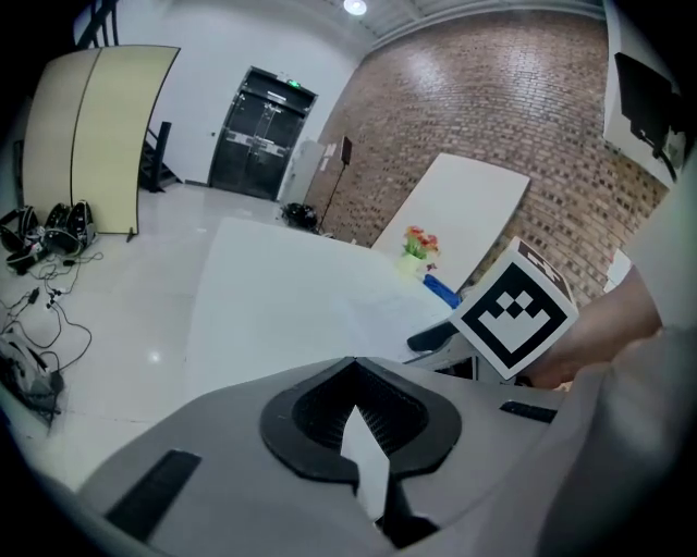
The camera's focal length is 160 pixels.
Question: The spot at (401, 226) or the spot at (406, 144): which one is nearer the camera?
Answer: the spot at (401, 226)

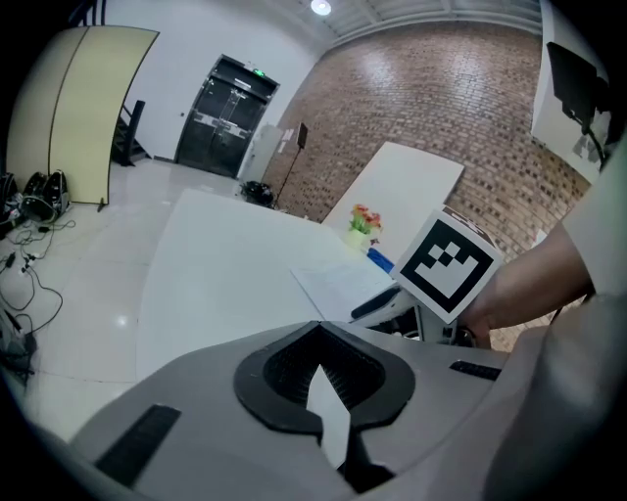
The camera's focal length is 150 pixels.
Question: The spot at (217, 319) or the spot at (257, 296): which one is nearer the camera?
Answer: the spot at (217, 319)

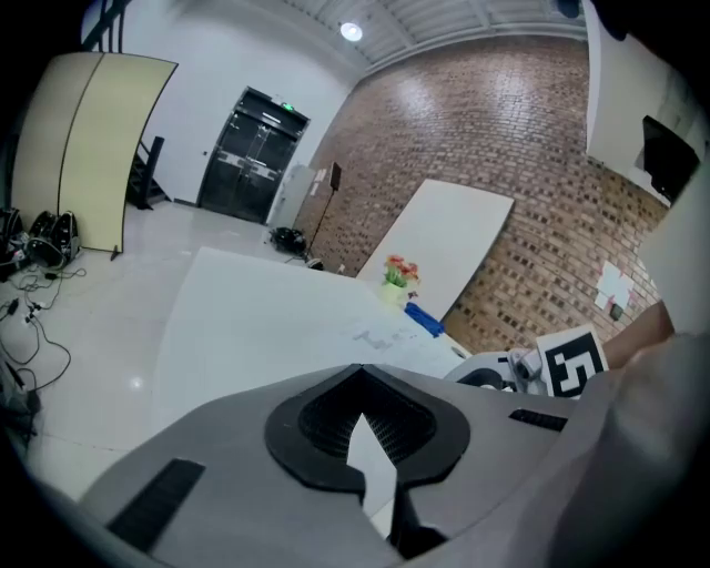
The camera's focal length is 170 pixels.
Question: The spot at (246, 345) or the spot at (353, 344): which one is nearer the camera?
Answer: the spot at (246, 345)

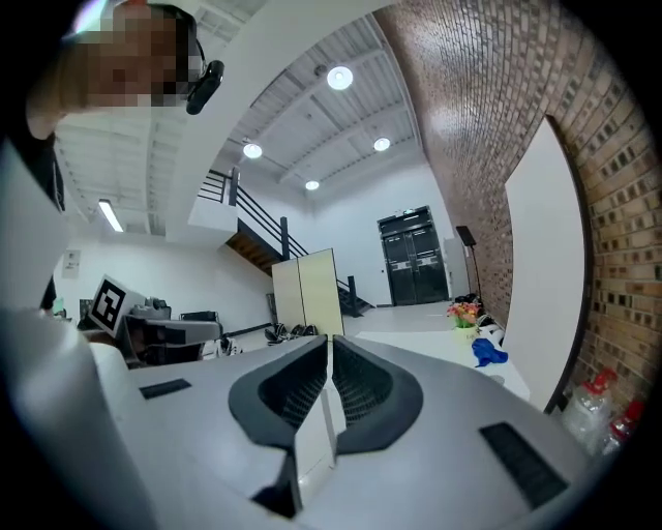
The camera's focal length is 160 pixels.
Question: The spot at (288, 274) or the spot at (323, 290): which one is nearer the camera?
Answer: the spot at (323, 290)

